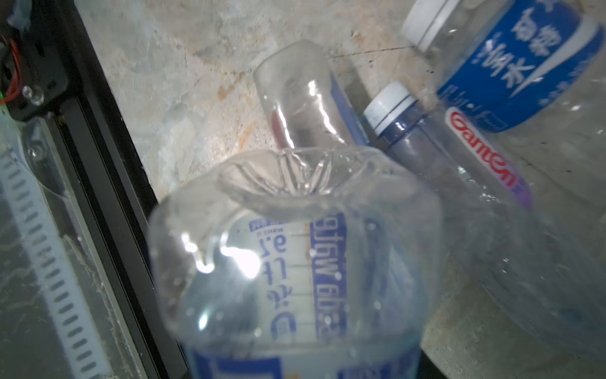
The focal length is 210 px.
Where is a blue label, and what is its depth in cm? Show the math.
Pixel: (541, 46)
Opposite edges: (489, 34), (560, 95)
Apparent span = √((560 − 489)² + (95 − 34)²) = 94 px
Real span ≈ 4.4 cm
Depth = focal length × real span / apparent span = 210 × 4.4 / 94 = 9.8 cm
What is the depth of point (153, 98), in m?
0.20
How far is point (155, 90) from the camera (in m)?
0.20
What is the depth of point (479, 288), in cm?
16.3
